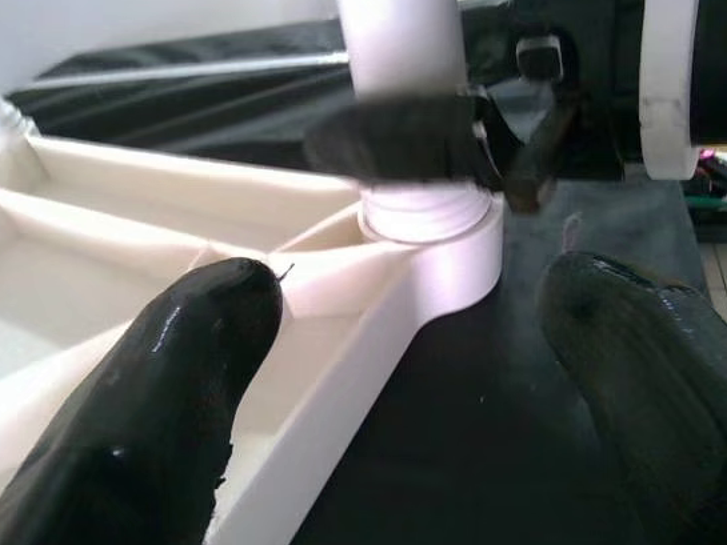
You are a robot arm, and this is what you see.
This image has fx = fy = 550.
What's the depth to the point at 350,437?
A. 7.5 inches B. 32.7 inches C. 68.0 inches D. 15.7 inches
A
How far does the point at 663,96 sit from the point at 719,28?
0.7 inches
How much distance separates the camera from the point at 719,28?
A. 4.7 inches B. 13.7 inches C. 8.0 inches
A
Say the depth of the point at 543,11.
A. 9.2 inches B. 5.3 inches C. 15.9 inches
B
What depth does the camera see the point at 435,343 at?
A. 36.6 inches B. 8.5 inches C. 17.6 inches
B
Along the viewing direction, how far away is the point at 60,257?
A. 5.0 inches B. 10.9 inches
B
